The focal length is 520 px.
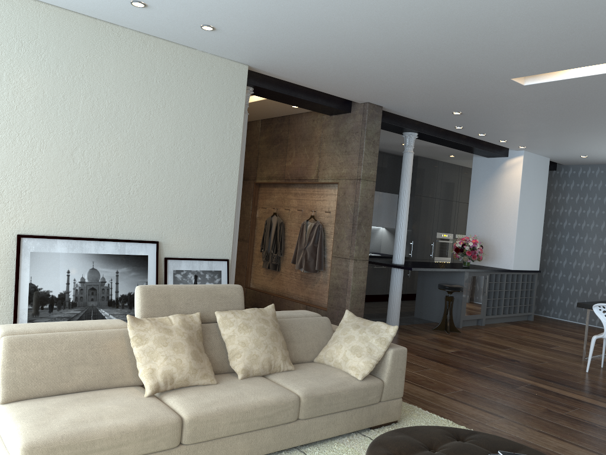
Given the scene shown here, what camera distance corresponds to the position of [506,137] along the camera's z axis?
8.02 m

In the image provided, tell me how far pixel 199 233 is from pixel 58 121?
161 centimetres

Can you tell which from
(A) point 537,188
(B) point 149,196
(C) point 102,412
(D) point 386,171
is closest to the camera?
(C) point 102,412

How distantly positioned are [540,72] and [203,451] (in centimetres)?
426

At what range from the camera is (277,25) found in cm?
422

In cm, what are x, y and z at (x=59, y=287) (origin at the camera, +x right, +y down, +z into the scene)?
(-200, 49, 432)

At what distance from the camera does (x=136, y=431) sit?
258 cm

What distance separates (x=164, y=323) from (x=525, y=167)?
7.66m

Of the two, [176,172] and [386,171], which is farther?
[386,171]

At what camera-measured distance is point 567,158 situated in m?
9.43

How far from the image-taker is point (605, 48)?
4.08m

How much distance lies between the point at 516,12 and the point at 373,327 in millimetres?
2421

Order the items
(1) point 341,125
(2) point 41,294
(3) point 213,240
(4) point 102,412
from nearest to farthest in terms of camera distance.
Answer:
(4) point 102,412, (2) point 41,294, (3) point 213,240, (1) point 341,125

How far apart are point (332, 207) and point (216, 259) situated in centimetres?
227

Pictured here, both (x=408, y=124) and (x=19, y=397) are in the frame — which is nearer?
(x=19, y=397)

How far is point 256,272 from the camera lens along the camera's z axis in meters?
8.38

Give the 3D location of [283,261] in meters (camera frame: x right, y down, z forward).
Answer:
(-0.30, 0.51, 7.86)

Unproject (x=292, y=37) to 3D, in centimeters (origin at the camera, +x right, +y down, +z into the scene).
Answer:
(-9, -162, 446)

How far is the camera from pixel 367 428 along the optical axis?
3737mm

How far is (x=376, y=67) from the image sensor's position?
16.8 feet

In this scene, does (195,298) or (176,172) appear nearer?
(195,298)

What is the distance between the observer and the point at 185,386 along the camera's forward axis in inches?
123

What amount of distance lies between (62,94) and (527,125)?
569 cm
